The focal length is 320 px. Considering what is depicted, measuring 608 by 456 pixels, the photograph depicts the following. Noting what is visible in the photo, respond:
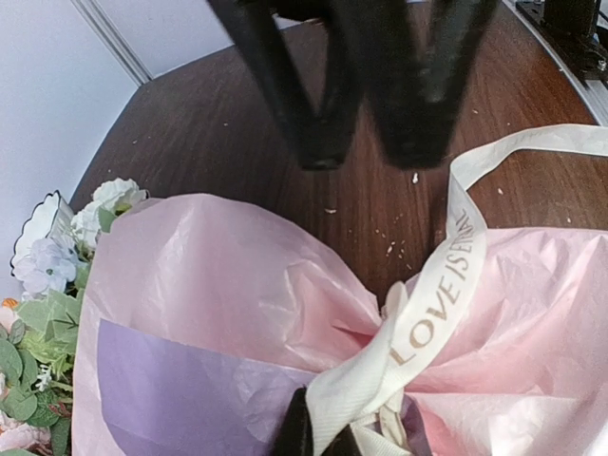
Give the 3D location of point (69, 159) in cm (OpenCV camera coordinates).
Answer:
(-44.1, -14.3, 45.6)

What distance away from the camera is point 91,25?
0.460 m

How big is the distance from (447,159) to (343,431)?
0.216 m

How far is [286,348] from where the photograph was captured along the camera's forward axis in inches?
4.52

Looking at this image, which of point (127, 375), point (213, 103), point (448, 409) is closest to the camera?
point (448, 409)

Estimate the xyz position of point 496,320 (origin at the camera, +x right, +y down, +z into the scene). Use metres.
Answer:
(0.069, 0.031, 0.104)

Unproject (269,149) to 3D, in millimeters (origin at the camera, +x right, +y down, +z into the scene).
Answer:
(-41, -85, 299)

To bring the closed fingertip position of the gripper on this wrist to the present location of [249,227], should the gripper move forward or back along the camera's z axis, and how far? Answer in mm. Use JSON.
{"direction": "forward", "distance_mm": 63}

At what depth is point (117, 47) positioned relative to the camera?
0.524 m

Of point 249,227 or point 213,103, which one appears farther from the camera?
point 213,103

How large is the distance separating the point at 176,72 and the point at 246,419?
0.618 meters

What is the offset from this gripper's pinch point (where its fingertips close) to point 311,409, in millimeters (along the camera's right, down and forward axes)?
(-1, -7, -16)

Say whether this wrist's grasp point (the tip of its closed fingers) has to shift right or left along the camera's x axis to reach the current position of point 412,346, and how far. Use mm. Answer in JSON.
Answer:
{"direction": "right", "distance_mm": 34}

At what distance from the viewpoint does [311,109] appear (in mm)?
89

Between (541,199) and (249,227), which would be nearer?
(249,227)

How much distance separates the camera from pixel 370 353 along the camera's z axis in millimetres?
88

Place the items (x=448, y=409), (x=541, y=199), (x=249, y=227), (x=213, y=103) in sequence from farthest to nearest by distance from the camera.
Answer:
1. (x=213, y=103)
2. (x=541, y=199)
3. (x=249, y=227)
4. (x=448, y=409)

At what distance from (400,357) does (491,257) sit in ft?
0.186

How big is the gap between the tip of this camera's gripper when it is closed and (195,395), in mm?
49

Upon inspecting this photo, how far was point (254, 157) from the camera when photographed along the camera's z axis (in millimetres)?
301

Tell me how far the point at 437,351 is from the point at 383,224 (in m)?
0.128

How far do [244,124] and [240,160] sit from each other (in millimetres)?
57

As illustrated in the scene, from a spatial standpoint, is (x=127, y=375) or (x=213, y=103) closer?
(x=127, y=375)

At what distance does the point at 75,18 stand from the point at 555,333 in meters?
0.819

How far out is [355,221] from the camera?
0.746ft

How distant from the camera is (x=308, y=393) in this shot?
0.085 metres

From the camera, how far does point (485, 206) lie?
0.653ft
